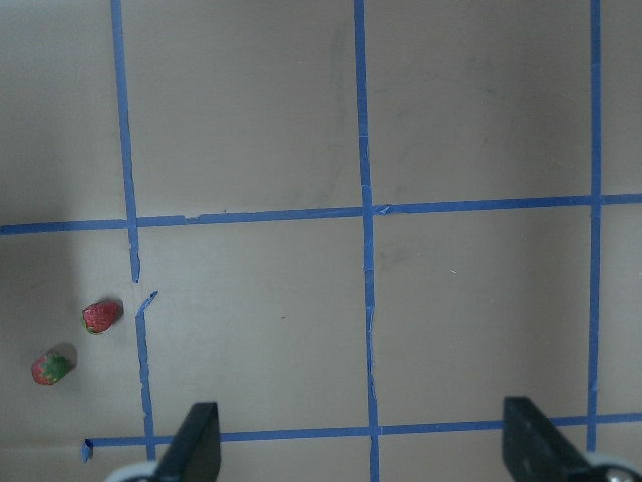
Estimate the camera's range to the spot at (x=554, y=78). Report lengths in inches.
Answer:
Maybe 18.4in.
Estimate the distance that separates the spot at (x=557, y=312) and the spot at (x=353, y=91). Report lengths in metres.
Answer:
My estimate is 0.314m.
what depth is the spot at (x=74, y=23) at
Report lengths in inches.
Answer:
18.2in.
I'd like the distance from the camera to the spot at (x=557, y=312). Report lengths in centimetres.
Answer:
Roughly 49.2cm from the viewpoint.
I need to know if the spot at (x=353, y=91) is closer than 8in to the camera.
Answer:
no
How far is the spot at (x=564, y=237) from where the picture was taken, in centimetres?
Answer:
Close to 48.4cm.
